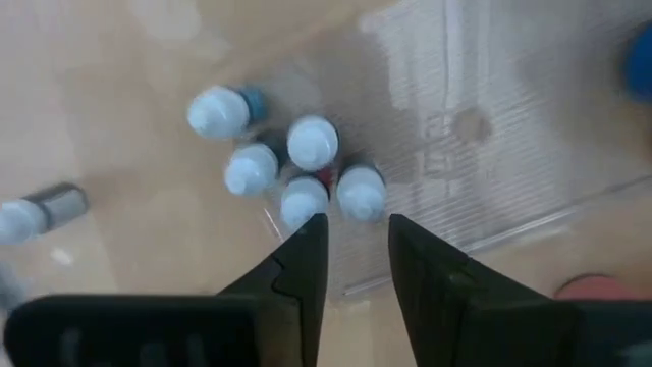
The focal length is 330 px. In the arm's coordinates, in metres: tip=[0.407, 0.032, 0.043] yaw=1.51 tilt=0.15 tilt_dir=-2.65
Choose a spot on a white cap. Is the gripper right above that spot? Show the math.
White cap: pixel (313, 142)
Where the gripper would land: (355, 197)
Gap right in the image ≈ -0.016 m
Gap up in the image ≈ 0.030 m
Image right, in the arm's axes = (cos(yaw), sin(yaw)) = (cos(1.51), sin(1.51)) = (0.061, 0.998)
Image up, in the arm's axes = (-sin(yaw), cos(yaw)) = (-0.998, 0.061)
Move = gap right × image right + gap up × image up = -0.016 × (0.061, 0.998) + 0.030 × (-0.998, 0.061) = (-0.031, -0.014) m
New position = tip + move = (0.407, 0.032) + (-0.031, -0.014) = (0.376, 0.018) m
Distance to move = √((-0.031)² + (-0.014)²) = 0.034 m
Lined up (within 0.02 m)? 0.034 ≥ 0.02, so no
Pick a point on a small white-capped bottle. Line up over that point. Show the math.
Small white-capped bottle: pixel (361, 192)
Where the gripper would land: (355, 197)
Gap right in the image ≈ 0.001 m
Gap up in the image ≈ 0.013 m
Image right, in the arm's axes = (cos(yaw), sin(yaw)) = (cos(1.51), sin(1.51)) = (0.061, 0.998)
Image up, in the arm's axes = (-sin(yaw), cos(yaw)) = (-0.998, 0.061)
Move = gap right × image right + gap up × image up = 0.001 × (0.061, 0.998) + 0.013 × (-0.998, 0.061) = (-0.013, 0.002) m
New position = tip + move = (0.407, 0.032) + (-0.013, 0.002) = (0.394, 0.034) m
Distance to move = √((-0.013)² + 0.002²) = 0.013 m
Lined up before the move (within 0.02 m)? 0.013 < 0.02, so yes
